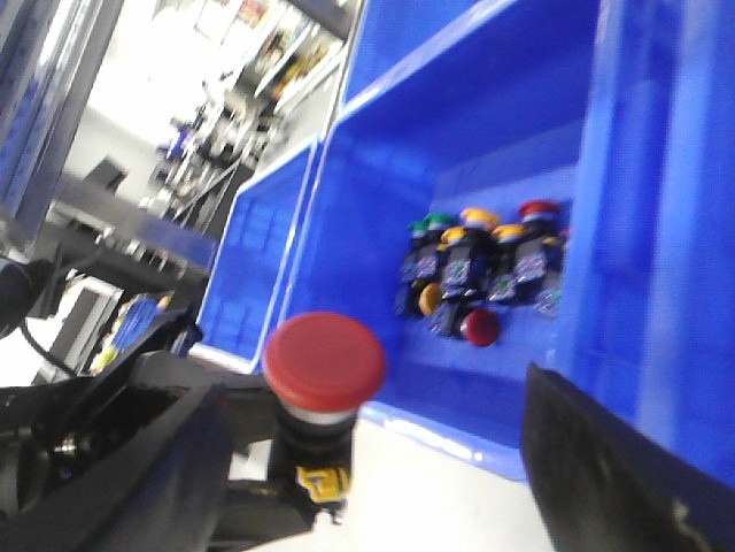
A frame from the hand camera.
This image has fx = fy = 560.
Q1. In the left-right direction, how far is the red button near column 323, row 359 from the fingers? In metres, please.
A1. That's 0.016 m to the left.

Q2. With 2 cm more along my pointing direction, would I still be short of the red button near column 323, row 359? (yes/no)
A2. Yes

